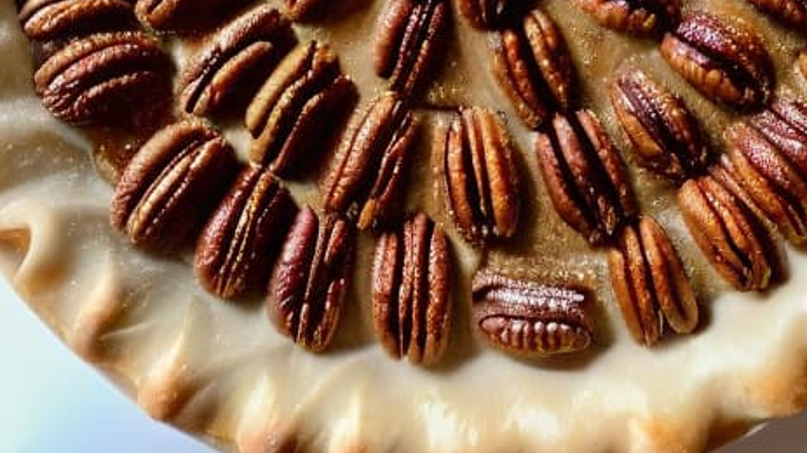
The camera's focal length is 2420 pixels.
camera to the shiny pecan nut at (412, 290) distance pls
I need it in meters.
0.518
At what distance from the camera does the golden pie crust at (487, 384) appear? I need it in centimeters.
51.9
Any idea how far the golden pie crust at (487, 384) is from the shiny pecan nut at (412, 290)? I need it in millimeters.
26
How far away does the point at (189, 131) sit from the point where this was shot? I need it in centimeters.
52.7
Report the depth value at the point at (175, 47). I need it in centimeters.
53.6
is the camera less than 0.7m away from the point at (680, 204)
Yes
